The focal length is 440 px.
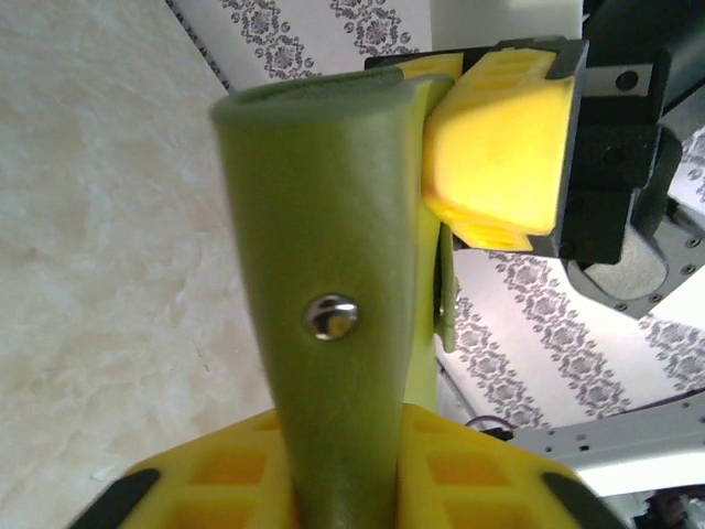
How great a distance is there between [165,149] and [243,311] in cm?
19.0

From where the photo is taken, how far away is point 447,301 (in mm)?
113

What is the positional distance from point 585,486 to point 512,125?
65 mm

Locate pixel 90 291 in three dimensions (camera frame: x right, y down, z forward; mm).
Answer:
(-187, 17, 316)

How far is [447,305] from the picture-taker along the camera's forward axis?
0.114m

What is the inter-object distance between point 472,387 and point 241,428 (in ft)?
2.466

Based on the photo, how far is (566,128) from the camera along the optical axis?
0.297ft

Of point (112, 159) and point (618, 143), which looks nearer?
point (618, 143)

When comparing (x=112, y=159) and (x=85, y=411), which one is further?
(x=112, y=159)

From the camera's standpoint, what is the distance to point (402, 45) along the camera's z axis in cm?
59.4

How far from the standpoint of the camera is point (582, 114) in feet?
0.455

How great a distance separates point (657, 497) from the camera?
0.529 metres

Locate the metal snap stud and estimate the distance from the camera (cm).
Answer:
[331,317], 5.1 cm

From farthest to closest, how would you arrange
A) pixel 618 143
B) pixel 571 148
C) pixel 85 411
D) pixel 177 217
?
1. pixel 177 217
2. pixel 85 411
3. pixel 618 143
4. pixel 571 148

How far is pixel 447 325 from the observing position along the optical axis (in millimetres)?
116

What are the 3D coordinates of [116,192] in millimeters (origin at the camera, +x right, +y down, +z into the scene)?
(-200, -66, 376)

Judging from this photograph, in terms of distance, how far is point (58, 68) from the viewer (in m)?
0.388

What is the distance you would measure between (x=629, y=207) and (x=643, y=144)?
20mm
